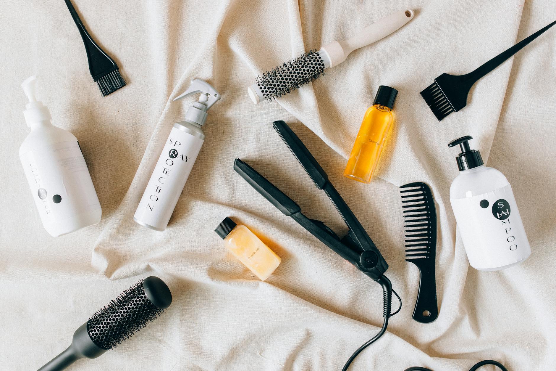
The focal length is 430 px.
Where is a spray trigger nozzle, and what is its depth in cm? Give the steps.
Pixel: (204, 91)
Endpoints: (178, 95), (219, 96)
Size in pixels = √((219 - 178)² + (96 - 95)²) = 41 px
Actual size ≈ 5.7 cm
Distance = focal length × actual size / size in pixels = 430 × 5.7 / 41 = 59.8 cm
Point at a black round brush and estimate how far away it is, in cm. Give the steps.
Pixel: (115, 322)
Endpoints: (38, 370), (166, 286)
Size in pixels = √((166 - 38)² + (370 - 286)²) = 153 px
Actual size ≈ 20.5 cm
Distance = focal length × actual size / size in pixels = 430 × 20.5 / 153 = 57.6 cm
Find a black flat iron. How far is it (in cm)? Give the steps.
Pixel: (343, 246)
Endpoints: (273, 122), (397, 311)
Size in pixels = √((397 - 273)² + (311 - 122)²) = 226 px
Actual size ≈ 30.5 cm
Distance = focal length × actual size / size in pixels = 430 × 30.5 / 226 = 58.0 cm
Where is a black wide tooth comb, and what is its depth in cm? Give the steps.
Pixel: (422, 246)
Endpoints: (416, 183), (427, 322)
Size in pixels = √((427 - 416)² + (322 - 183)²) = 139 px
Actual size ≈ 19.6 cm
Distance = focal length × actual size / size in pixels = 430 × 19.6 / 139 = 60.6 cm
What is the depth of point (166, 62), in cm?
60.1
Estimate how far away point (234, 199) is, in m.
0.62
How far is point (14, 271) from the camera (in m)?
0.61
